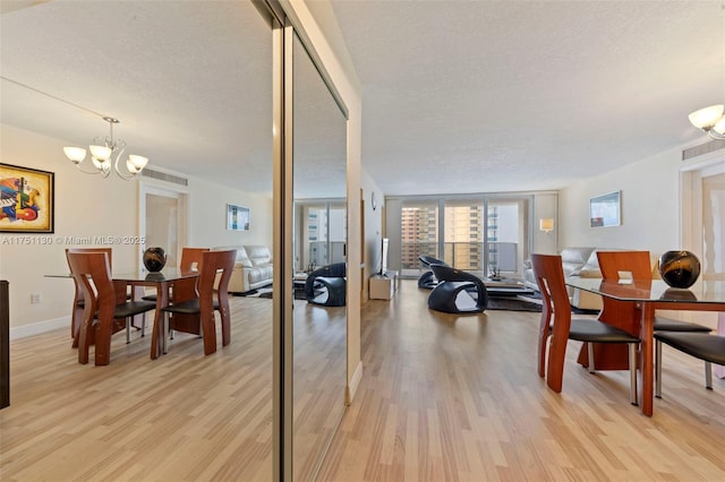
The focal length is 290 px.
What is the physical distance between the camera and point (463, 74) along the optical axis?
7.17ft

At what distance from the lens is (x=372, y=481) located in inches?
50.2

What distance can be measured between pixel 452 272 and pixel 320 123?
3470 mm

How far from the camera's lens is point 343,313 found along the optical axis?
183 centimetres

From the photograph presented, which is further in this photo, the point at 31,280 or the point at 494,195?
the point at 494,195

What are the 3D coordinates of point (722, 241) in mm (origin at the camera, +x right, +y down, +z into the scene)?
(4486, 7, 3609)

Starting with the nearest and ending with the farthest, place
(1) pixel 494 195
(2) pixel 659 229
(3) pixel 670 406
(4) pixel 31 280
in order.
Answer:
(4) pixel 31 280 < (3) pixel 670 406 < (2) pixel 659 229 < (1) pixel 494 195

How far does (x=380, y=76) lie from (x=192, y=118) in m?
1.36

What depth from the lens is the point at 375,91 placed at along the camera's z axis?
8.01 feet

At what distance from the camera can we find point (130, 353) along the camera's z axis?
162 centimetres

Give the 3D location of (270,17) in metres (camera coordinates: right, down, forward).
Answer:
(-0.35, -0.84, 1.09)

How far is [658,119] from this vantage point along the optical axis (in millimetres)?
3059

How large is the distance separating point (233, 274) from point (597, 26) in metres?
2.49

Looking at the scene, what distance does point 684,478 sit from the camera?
1301 millimetres

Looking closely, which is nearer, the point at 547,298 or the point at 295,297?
the point at 295,297

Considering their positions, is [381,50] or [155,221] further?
[381,50]

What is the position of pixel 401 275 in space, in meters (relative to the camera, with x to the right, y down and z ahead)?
(1.14, 1.00, 8.41)

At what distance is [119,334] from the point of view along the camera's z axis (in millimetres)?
1623

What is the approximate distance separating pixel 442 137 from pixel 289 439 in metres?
3.47

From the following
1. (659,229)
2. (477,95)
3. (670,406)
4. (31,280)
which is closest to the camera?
(31,280)

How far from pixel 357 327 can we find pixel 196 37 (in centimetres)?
202

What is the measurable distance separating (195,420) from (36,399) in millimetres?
626

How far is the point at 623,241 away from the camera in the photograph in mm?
5172
